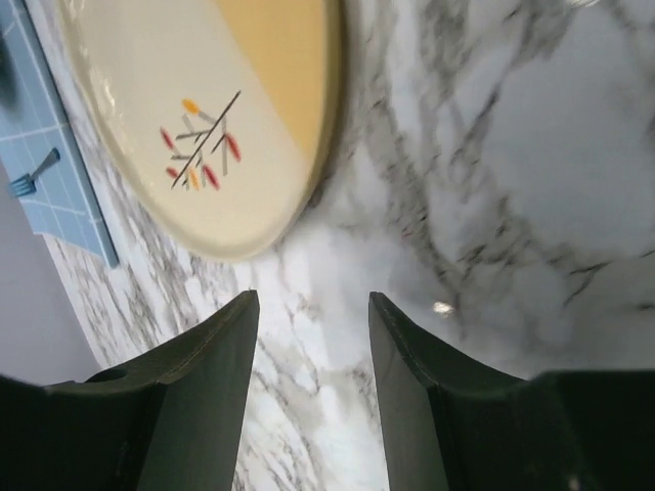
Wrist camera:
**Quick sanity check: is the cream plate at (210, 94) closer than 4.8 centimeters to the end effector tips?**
No.

